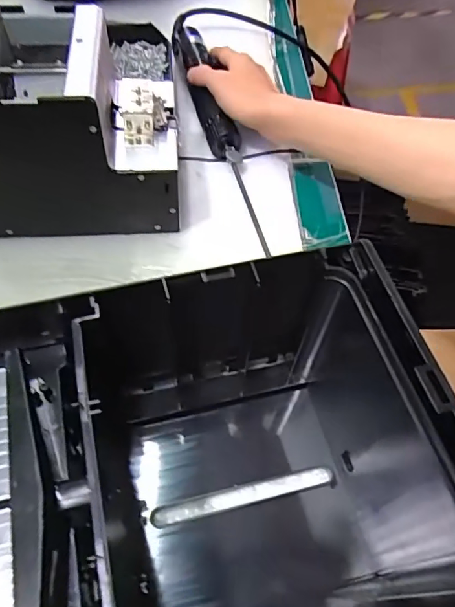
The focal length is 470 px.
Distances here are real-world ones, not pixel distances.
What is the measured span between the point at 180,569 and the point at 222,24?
2.085 ft

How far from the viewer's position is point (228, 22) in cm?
63.5

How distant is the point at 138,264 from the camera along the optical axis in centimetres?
42.0

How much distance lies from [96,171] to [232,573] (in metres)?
0.310

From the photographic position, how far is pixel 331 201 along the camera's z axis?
0.500 metres

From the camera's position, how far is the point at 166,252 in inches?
17.17

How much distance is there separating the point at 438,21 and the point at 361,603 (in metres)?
2.432

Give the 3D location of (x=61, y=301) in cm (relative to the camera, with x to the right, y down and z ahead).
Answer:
(-8.7, -0.1, 24.4)

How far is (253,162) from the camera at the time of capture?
0.502m

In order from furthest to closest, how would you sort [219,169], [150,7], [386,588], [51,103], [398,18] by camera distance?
1. [398,18]
2. [150,7]
3. [219,169]
4. [51,103]
5. [386,588]

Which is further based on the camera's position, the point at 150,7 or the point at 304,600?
the point at 150,7

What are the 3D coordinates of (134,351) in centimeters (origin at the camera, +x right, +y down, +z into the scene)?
(-6.6, 3.5, 33.4)

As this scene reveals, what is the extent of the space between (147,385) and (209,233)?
17.7 centimetres

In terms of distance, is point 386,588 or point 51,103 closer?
point 386,588

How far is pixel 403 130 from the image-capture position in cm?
40.5

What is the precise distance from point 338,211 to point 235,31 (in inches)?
12.75

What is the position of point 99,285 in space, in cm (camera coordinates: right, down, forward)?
(-11.3, -1.6, 41.3)

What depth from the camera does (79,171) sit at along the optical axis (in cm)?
38.2

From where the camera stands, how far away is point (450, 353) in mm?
777

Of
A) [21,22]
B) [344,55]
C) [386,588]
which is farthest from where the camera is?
[344,55]

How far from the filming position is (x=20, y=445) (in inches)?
8.36

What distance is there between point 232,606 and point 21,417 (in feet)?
0.568

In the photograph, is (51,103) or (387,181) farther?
(387,181)
